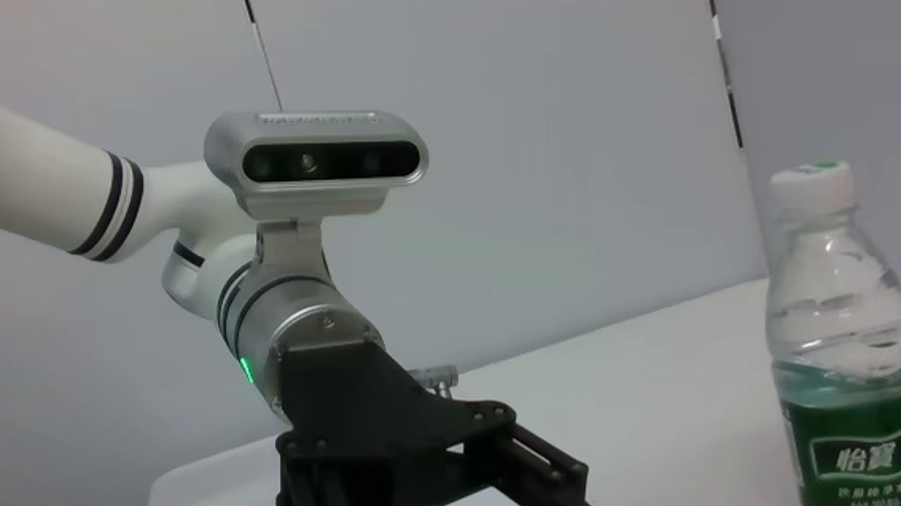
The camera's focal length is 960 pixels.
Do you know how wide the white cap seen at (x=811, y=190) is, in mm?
21 millimeters.
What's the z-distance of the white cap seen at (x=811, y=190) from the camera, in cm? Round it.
39 centimeters.
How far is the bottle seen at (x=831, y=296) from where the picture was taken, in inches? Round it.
16 inches.
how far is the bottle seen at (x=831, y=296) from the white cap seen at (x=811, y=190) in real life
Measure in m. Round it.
0.04 meters.
